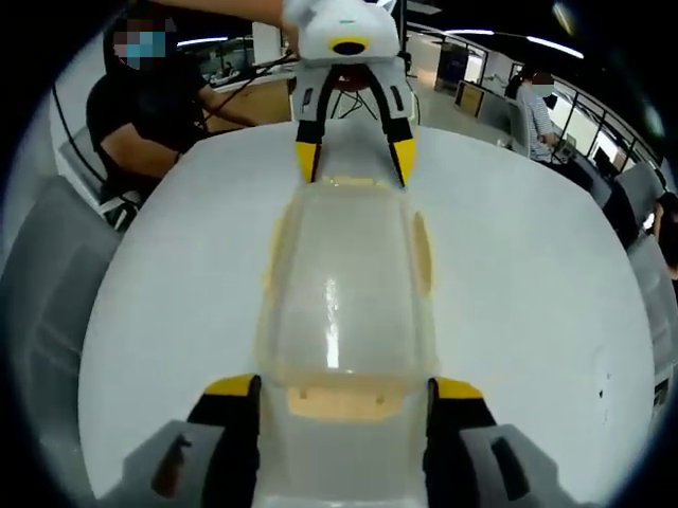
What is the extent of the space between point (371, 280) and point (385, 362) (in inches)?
2.27

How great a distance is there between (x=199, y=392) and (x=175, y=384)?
2.3 centimetres

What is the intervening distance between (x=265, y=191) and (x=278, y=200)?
0.026m

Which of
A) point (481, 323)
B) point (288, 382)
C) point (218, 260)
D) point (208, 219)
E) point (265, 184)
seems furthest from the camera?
point (265, 184)

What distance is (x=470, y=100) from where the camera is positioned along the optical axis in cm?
252.4

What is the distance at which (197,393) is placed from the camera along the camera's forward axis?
0.109 m

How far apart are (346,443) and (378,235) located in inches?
6.06

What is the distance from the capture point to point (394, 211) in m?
0.198

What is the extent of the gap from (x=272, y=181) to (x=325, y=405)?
22.2 centimetres

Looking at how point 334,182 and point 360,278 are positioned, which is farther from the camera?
point 334,182

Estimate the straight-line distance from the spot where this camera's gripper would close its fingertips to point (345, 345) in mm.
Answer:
13

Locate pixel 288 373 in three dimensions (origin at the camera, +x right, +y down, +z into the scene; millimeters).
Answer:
(-30, 61, 119)

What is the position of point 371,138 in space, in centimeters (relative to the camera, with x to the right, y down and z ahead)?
(4.8, -20.2, 29.5)

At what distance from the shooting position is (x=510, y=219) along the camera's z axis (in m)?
0.203

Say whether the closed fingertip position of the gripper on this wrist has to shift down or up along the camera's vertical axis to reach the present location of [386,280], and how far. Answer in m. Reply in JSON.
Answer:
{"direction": "up", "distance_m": 0.048}

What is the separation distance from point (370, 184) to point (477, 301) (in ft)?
0.502

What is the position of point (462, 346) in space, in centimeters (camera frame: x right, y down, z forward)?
(8.3, 5.2, 12.9)

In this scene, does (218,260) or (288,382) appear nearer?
(288,382)

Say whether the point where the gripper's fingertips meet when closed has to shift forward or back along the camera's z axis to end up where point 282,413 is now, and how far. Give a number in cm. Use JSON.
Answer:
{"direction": "back", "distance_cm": 2.0}

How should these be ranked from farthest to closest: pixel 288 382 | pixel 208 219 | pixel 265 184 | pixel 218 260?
pixel 265 184
pixel 208 219
pixel 218 260
pixel 288 382

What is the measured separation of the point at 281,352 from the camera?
0.126 m

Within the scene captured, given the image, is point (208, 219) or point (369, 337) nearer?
point (369, 337)

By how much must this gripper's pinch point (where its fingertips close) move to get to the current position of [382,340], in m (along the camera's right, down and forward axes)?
(0.015, -0.012, 0.004)

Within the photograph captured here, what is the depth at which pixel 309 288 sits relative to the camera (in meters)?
0.153

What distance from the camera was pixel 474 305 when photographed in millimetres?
145

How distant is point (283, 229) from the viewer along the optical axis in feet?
0.601

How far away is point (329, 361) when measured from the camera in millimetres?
124
